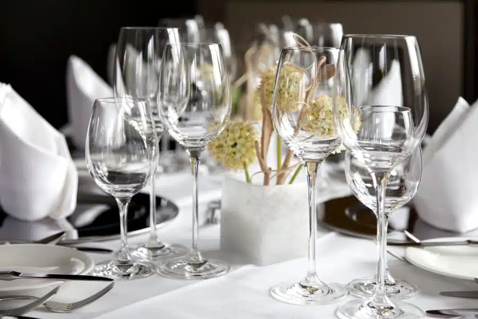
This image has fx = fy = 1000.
What's your best estimate of how long the wine glass at (308, 147) is? Tell me briefly.

Somewhere around 22.1 cm.

What width must the gripper clear to close on the square vase at (264, 220)? Tell me briefly.

Close to 7.9 cm.

How far is the silverware at (77, 303) located from the folded white napkin at (82, 97)? Tell me briefly.

75.9 cm or so.

What is the direct line distance between the square vase at (264, 220) and the wine glass at (308, 147)? Tell me briefly.

Best guess: 12.2 cm.

Which is closer to the camera if you compare the square vase at (264, 220) and the folded white napkin at (82, 97)? Tell me briefly.

The square vase, it seems.

